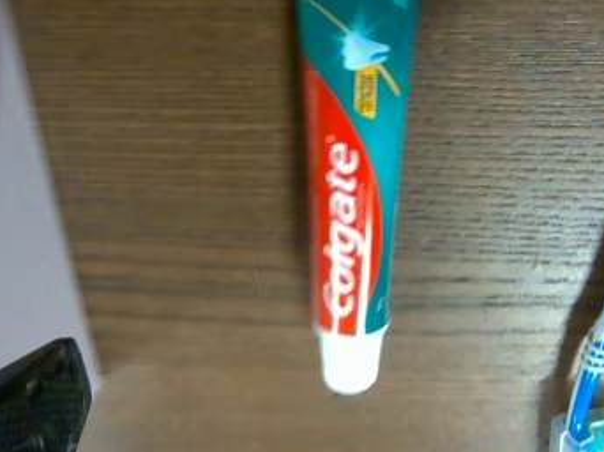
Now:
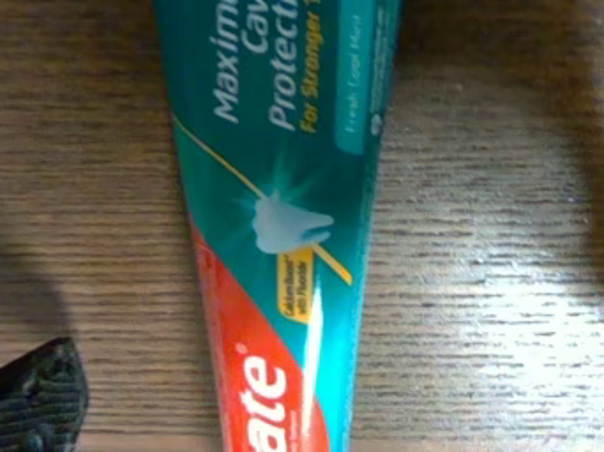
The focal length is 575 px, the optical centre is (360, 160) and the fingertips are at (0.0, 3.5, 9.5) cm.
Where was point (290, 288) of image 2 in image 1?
[362, 93]
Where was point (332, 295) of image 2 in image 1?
[388, 101]
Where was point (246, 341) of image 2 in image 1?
[333, 133]
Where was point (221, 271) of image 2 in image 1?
[321, 85]
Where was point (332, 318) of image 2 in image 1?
[388, 118]
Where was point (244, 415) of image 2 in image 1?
[328, 190]
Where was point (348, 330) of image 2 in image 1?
[398, 128]
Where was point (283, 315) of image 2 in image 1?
[357, 112]
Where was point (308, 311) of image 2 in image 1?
[373, 109]
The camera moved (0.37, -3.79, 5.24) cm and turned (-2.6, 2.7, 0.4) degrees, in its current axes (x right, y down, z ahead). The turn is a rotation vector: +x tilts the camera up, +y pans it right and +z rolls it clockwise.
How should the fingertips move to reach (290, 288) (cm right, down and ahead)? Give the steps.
Match in image 1: (362, 93)
Lens distortion: small
Corrected for the turn = (362, 93) rotated by (2.6, -2.7, -0.4) degrees = (334, 66)
Parallax in y = 66 - 288 = -222 px
Pixels from centre = 66 - 160 = -94 px
Depth = (focal length * move down - pixels from centre * move ahead) / parallax = (575 * (-3.79) - (-94) * 5.24) / (-222) = (-2179.25 - (-492.56)) / (-222) = -1686.69 / (-222) = 7.6 cm
Right of the camera = (x - centre x) * depth / focal length = (290 - 360) * 7.6 / 575 = -0.9 cm
Down from the camera = (y - centre y) * depth / focal length = (288 - 160) * 7.6 / 575 = 1.7 cm
Offset = (right, down, depth) - fingertips = (-0.9, 1.7, 7.6) - (0.0, 3.5, 9.5) = (-0.9, -1.8, -1.9) cm
Is that point where the fingertips would close? no
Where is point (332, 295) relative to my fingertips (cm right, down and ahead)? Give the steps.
Match in image 1: (388, 101)
Lens distortion: small
Corrected for the turn = (388, 101) rotated by (2.6, -2.7, -0.4) degrees = (360, 74)
Parallax in y = 74 - 295 = -221 px
Pixels from centre = 74 - 160 = -86 px
Depth = (focal length * move down - pixels from centre * move ahead) / parallax = (575 * (-3.79) - (-86) * 5.24) / (-221) = (-2179.25 - (-450.64)) / (-221) = -1728.61 / (-221) = 7.8 cm
Right of the camera = (x - centre x) * depth / focal length = (332 - 360) * 7.8 / 575 = -0.4 cm
Down from the camera = (y - centre y) * depth / focal length = (295 - 160) * 7.8 / 575 = 1.8 cm
Offset = (right, down, depth) - fingertips = (-0.4, 1.8, 7.8) - (0.0, 3.5, 9.5) = (-0.4, -1.7, -1.7) cm
Is that point where the fingertips would close? no
